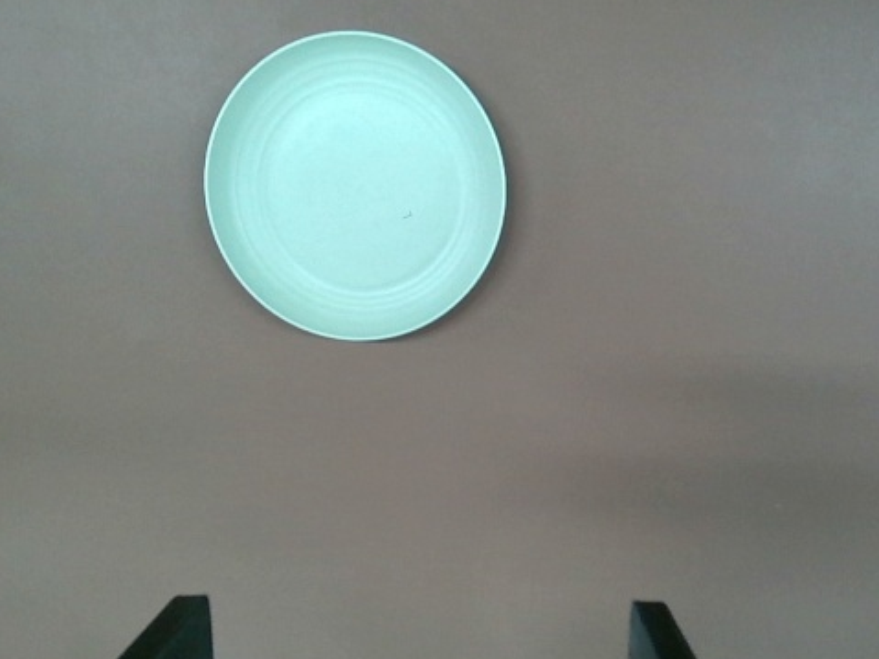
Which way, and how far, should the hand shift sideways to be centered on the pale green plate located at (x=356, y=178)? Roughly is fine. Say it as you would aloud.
Left by three inches.
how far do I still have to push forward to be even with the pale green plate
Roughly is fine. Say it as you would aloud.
Sixteen inches.
